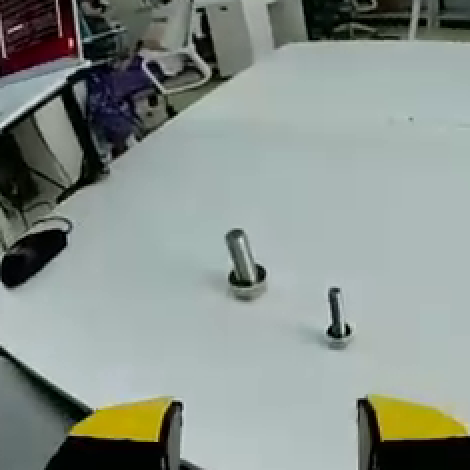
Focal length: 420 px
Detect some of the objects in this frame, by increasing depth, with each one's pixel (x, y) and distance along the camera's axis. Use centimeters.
metal bolt: [237, 243], 36.9 cm
black computer mouse: [35, 249], 50.5 cm

